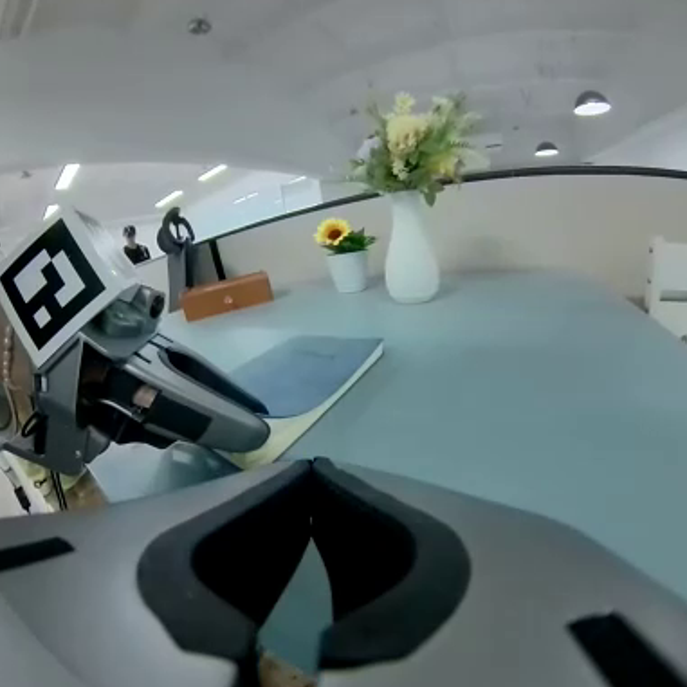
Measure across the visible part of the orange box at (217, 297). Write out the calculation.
Actual size ≈ 24.8 cm
Edge pixels: (181, 307), (270, 284)
Size in pixels = √((270 − 181)² + (307 − 284)²) = 92 px
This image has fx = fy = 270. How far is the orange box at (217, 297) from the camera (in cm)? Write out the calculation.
Distance = focal length × actual size / size in pixels = 270 × 24.8 / 92 = 72.8 cm
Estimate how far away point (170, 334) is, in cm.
60.9
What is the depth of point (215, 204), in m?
5.07
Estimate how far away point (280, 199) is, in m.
5.32
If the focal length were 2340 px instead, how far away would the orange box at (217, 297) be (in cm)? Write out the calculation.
Distance = focal length × actual size / size in pixels = 2340 × 24.8 / 92 = 630.8 cm
